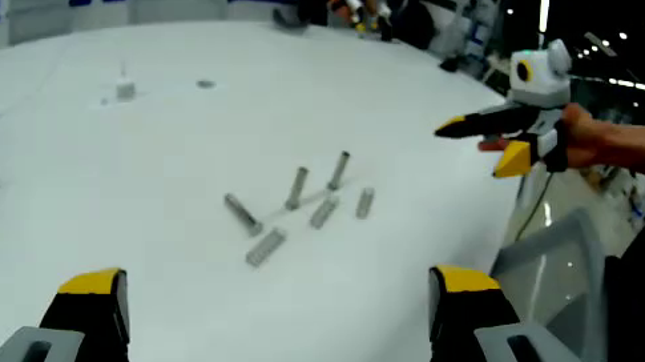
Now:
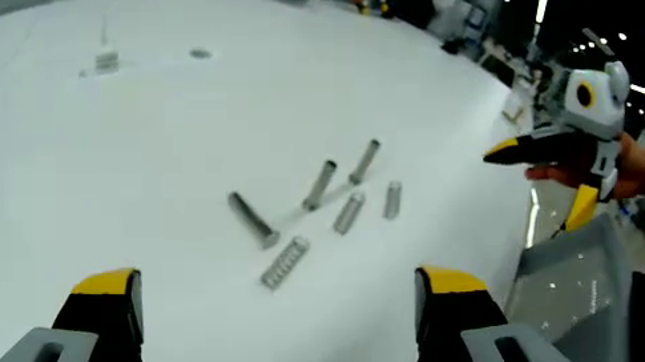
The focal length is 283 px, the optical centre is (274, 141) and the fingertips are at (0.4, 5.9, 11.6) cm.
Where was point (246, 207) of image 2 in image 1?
[238, 205]
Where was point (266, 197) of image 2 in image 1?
[256, 197]
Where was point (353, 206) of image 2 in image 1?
[326, 207]
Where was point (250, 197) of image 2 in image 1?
[241, 197]
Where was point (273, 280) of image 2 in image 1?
[256, 259]
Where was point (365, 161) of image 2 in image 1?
[339, 170]
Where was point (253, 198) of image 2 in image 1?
[243, 198]
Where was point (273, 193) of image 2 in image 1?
[262, 193]
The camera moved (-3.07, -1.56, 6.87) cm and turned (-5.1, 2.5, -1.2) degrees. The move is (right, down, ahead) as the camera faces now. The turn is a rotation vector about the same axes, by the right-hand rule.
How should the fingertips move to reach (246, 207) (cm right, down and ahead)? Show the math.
Same point in image 1: (238, 205)
Lens distortion: small
Without the rotation = (238, 205) rotated by (5.1, -2.5, 1.2) degrees = (225, 178)
Shift in y = 178 - 207 = -29 px
Pixels from centre = 178 - 141 = 37 px
Depth = (focal length · move down - pixels from centre · move ahead) / shift = (283 · (-1.56) - 37 · 6.87) / (-29) = (-441.48 - 254.19) / (-29) = -695.67 / (-29) = 24.0 cm
Right of the camera ≈ -2.4 cm
Down from the camera ≈ 5.8 cm
From the fingertips = (right, down, depth) - fingertips = (-2.4, 5.8, 24.0) - (0.4, 5.9, 11.6) = (-2.8, -0.1, 12.4) cm
Would the fingertips close on that exact spot? no
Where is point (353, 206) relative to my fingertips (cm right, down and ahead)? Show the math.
Same point in image 1: (326, 207)
Lens distortion: small
Without the rotation = (326, 207) rotated by (5.1, -2.5, 1.2) degrees = (311, 181)
Shift in x = 311 - 353 = -42 px
Pixels from centre = 311 - 274 = 37 px
Depth = (focal length · move right - pixels from centre · move ahead) / shift = (283 · (-3.07) - 37 · 6.87) / (-42) = (-868.81 - 254.19) / (-42) = -1123 / (-42) = 26.7 cm
Right of the camera ≈ 7.8 cm
Down from the camera ≈ 6.5 cm
From the fingertips = (right, down, depth) - fingertips = (7.8, 6.5, 26.7) - (0.4, 5.9, 11.6) = (7.4, 0.6, 15.1) cm
Would the fingertips close on that exact spot? no
